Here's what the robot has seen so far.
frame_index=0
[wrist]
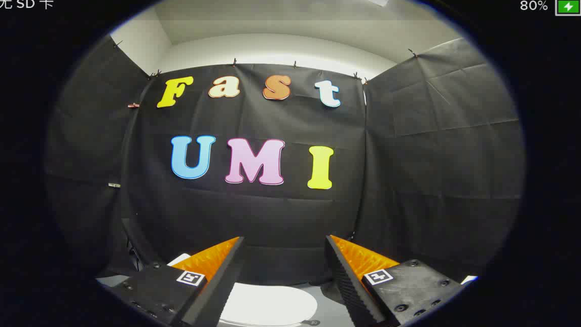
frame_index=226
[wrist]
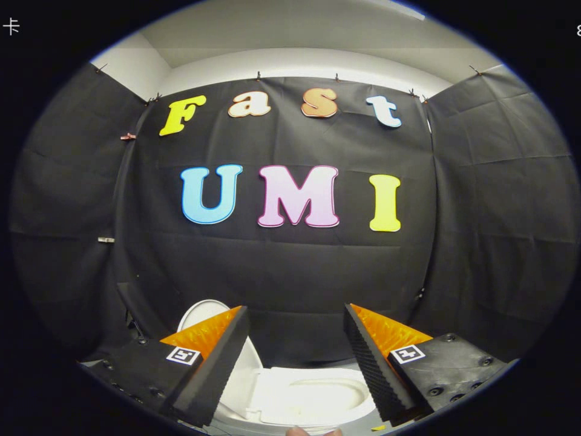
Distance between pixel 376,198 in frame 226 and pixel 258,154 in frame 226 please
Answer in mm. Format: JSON {"estimate_mm": 628}
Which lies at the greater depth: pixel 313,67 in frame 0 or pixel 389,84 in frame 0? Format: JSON {"estimate": "pixel 313,67 in frame 0"}
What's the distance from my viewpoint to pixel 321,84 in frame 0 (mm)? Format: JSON {"estimate_mm": 1104}
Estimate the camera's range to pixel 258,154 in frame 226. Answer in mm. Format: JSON {"estimate_mm": 918}
